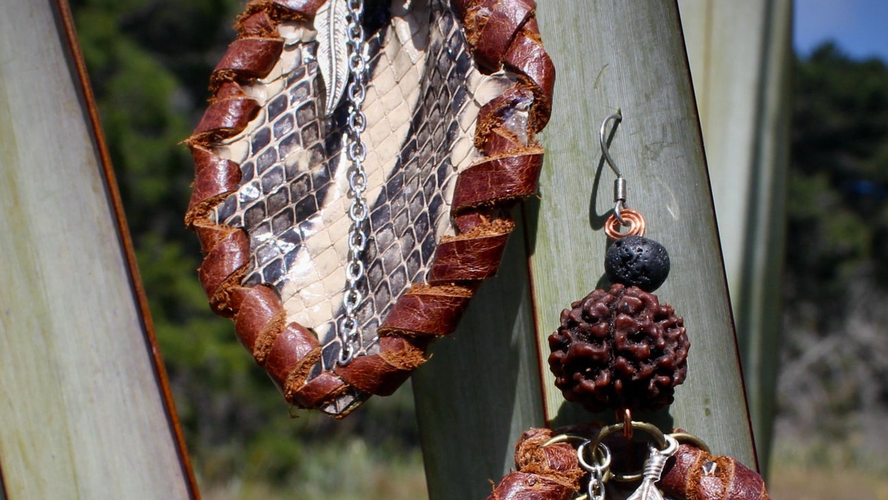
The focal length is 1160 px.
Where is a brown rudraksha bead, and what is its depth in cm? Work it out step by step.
Location: (619, 350)
Edge pixels: (550, 357), (688, 344)
Apparent size = sqrt((688 - 550)**2 + (357 - 344)**2) = 139 px
True size ~ 1.9 cm
Distance from the camera = focal length * true size / apparent size = 1160 * 1.9 / 139 = 15.9 cm
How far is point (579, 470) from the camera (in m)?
0.17
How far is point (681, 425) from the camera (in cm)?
17.7
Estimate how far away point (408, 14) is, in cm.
19.0
